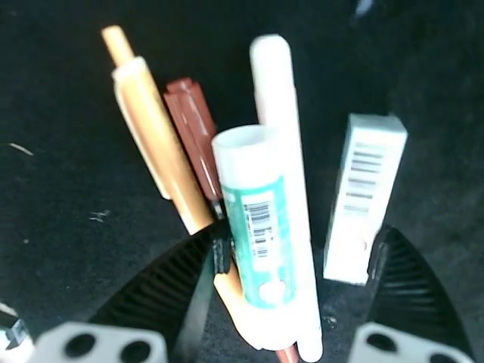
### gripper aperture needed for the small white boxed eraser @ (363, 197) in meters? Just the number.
0.017

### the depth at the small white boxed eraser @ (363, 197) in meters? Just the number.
0.117

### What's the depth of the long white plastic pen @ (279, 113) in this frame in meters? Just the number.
0.110

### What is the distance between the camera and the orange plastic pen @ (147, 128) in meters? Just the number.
0.117

